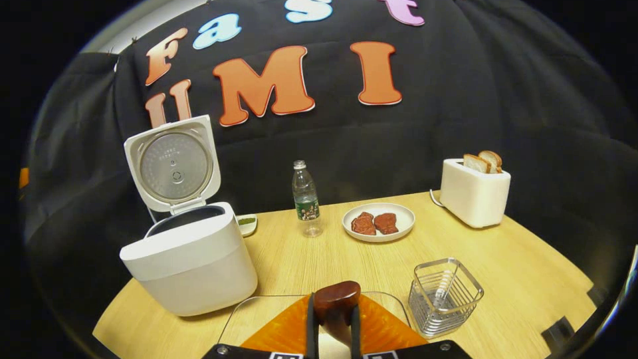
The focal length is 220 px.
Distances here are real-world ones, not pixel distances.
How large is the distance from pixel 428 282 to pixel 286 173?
25.63 inches

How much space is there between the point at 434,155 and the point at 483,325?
2.303ft

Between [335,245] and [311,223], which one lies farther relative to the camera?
[311,223]

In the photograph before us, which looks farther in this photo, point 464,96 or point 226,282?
point 464,96

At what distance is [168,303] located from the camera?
0.235 meters

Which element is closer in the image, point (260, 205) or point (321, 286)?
point (321, 286)

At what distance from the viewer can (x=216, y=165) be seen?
0.527m

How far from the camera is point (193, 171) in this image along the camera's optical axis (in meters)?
0.544

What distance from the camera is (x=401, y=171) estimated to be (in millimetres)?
768

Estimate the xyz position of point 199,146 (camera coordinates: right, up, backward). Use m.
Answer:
(-0.338, 0.114, -0.533)

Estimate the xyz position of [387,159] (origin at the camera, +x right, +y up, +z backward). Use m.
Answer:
(0.254, 0.087, -0.763)

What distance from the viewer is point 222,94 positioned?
28.25 inches

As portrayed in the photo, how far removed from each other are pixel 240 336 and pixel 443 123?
3.078ft

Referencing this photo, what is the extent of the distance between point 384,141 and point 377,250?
1.518 feet

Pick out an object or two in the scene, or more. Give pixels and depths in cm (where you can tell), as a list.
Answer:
- wooden spoon [336, 296]: 10.5 cm
- water bottle [304, 197]
- wooden table [522, 290]
- clear glass bowl [250, 314]
- wire chopstick holder [442, 298]
- white rice cooker [189, 267]: 25.3 cm

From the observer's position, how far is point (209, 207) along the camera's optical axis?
499 mm

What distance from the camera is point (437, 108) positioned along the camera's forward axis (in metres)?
0.687

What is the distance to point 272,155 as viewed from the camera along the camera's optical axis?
791 millimetres
